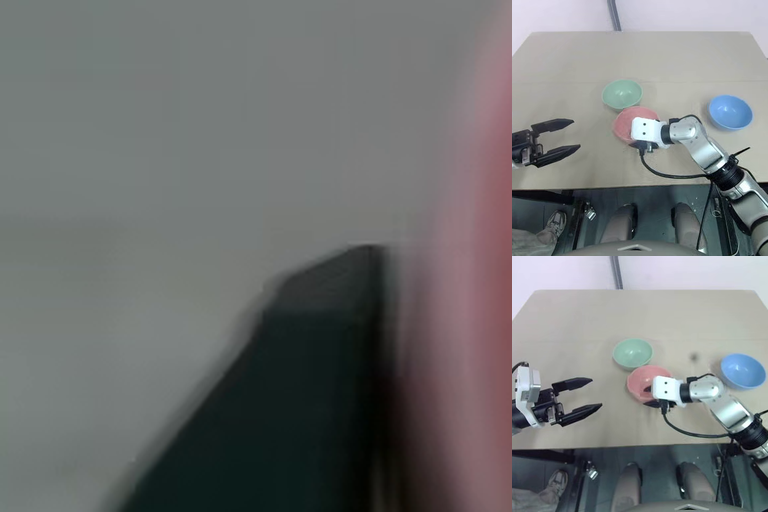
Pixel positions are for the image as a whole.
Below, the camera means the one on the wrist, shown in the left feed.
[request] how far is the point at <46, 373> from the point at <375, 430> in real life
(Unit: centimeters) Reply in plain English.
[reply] Straight-line distance, the point at <375, 430> to the point at <46, 373>: 6.7 centimeters.
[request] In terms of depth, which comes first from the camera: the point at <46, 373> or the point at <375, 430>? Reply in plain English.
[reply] Looking at the point at <46, 373> and the point at <375, 430>, what sits nearer the lens is the point at <375, 430>.
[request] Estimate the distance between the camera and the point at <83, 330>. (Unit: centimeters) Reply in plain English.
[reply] The photo places the point at <83, 330> at a depth of 13.5 centimeters.
